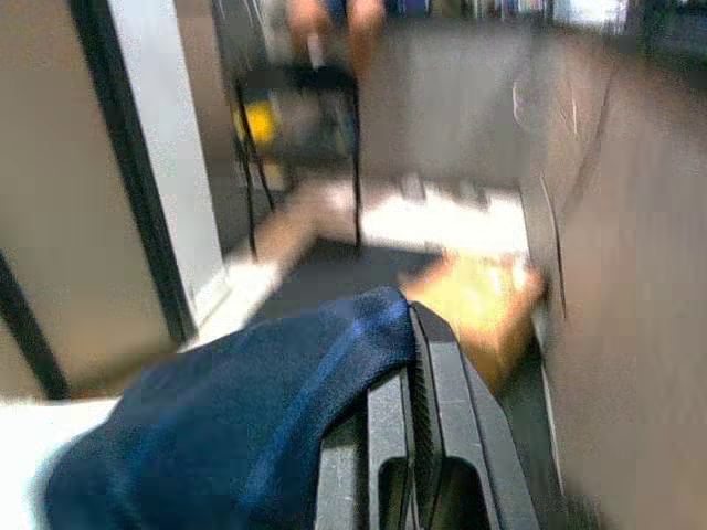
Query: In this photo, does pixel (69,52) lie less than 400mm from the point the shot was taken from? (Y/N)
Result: N
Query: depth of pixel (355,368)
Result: 81mm
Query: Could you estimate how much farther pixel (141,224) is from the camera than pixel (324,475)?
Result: 926mm
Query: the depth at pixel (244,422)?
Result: 82mm
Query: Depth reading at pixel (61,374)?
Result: 983mm
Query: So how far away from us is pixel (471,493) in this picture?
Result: 67mm
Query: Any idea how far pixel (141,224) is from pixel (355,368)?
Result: 1032mm
